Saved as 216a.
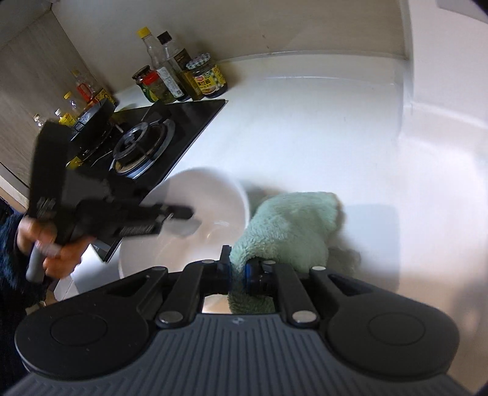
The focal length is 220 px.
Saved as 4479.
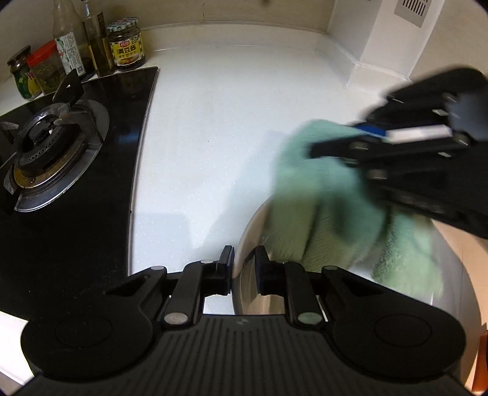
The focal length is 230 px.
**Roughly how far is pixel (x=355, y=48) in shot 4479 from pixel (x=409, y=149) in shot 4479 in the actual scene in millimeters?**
around 385 mm

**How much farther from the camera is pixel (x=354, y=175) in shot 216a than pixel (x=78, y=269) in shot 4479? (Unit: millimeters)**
65 mm

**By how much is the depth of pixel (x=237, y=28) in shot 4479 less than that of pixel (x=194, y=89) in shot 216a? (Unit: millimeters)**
136 mm

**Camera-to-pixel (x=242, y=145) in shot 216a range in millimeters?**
around 342 mm

